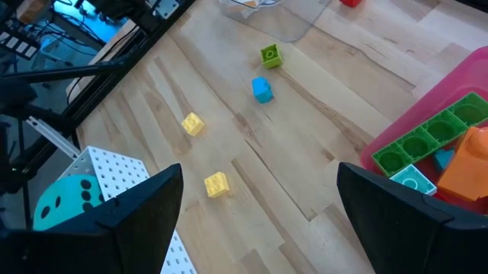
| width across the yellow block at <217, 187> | 3.6 cm. |
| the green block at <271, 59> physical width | 3.4 cm. |
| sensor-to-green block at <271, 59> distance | 42.9 cm. |
